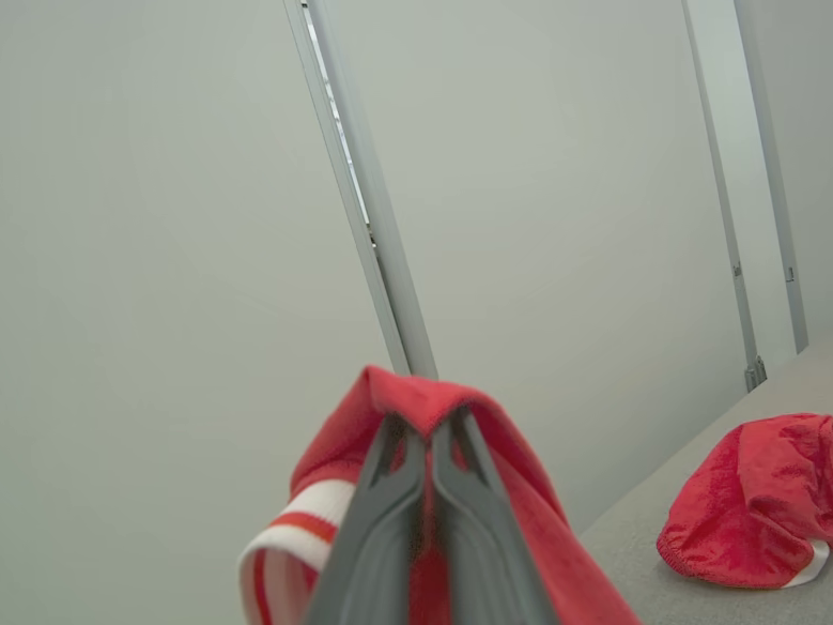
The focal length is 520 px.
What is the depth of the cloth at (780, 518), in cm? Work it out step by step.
Real size ≈ 13.5 cm
Endpoints: (712, 451), (825, 561)
Size in pixels = √((825 − 712)² + (561 − 451)²) = 158 px
Distance = focal length × real size ÷ size in pixels = 520 × 13.5 ÷ 158 = 44.4 cm
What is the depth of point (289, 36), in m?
0.679
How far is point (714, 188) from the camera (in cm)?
131.9
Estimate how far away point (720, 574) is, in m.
0.453
